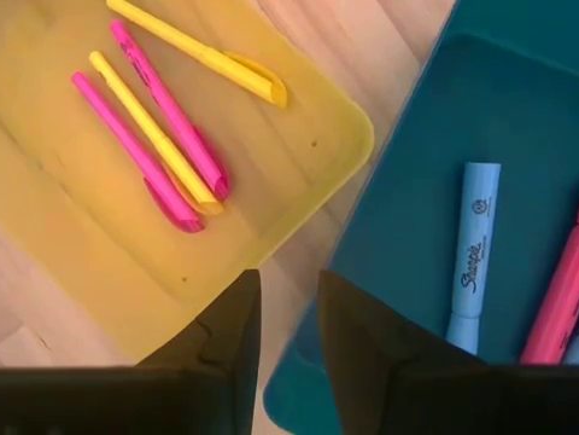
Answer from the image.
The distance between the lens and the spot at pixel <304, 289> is 27.4 centimetres.
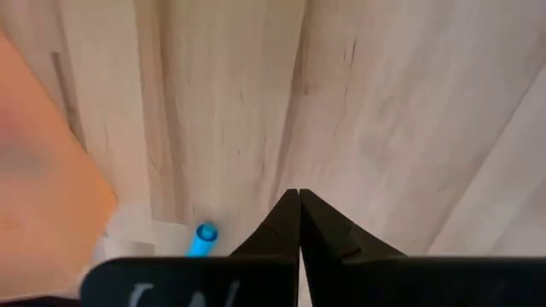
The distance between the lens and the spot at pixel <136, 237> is 24.1 centimetres.
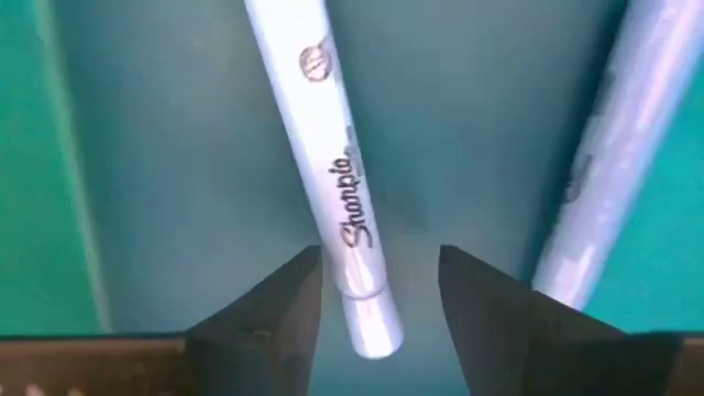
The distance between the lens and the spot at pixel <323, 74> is 8.7 centimetres.
